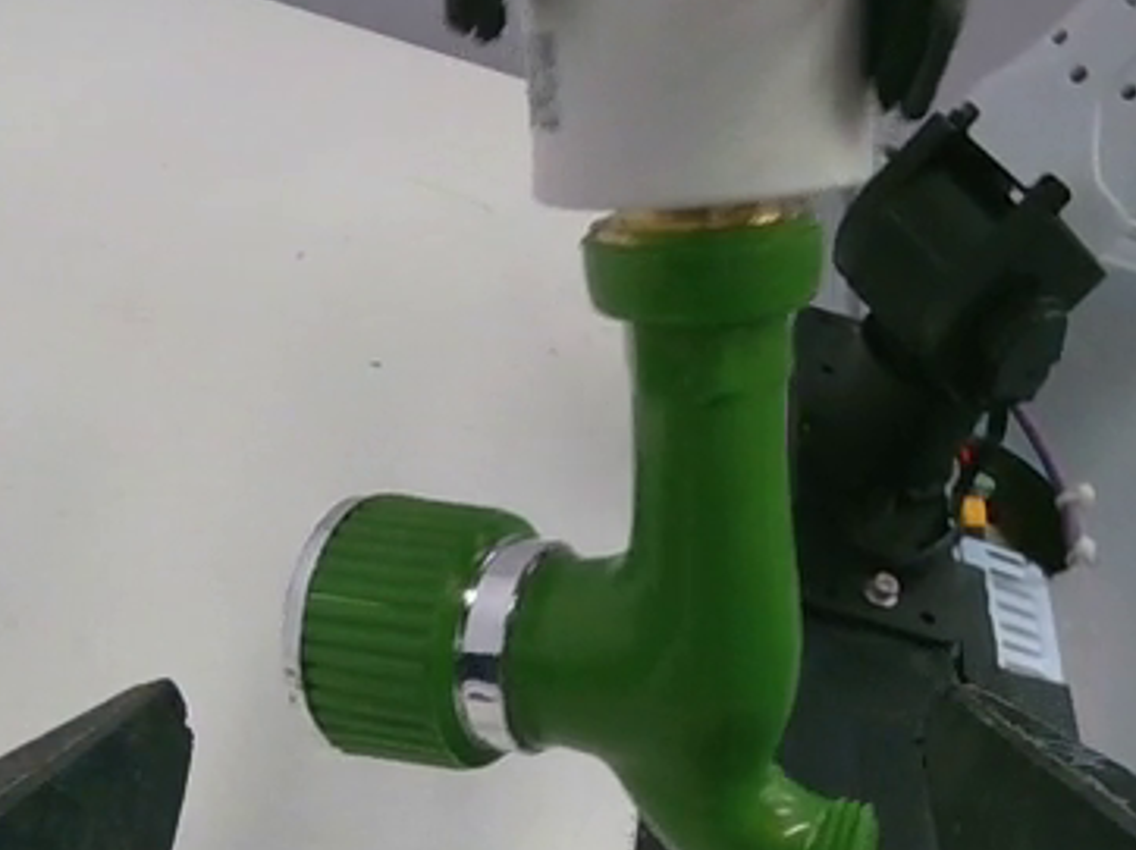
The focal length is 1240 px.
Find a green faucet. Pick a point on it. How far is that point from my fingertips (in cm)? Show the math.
Where the fingertips would meet: pixel (552, 713), depth ≈ 14.9 cm
Green faucet: pixel (450, 638), depth ≈ 16.2 cm
Ahead = object depth - fingertip depth = 16.2 - 14.9 = 1.3 cm
Right of the fingertips ≈ -1.4 cm
Down from the fingertips ≈ -0.8 cm
Total distance = sqrt(ahead^2 + right^2 + down^2) = sqrt(1.3^2 + (-1.4)^2 + (-0.8)^2) = 2.1 cm
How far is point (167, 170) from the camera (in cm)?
56.0
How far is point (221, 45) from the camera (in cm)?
64.1
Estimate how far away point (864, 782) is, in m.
0.429
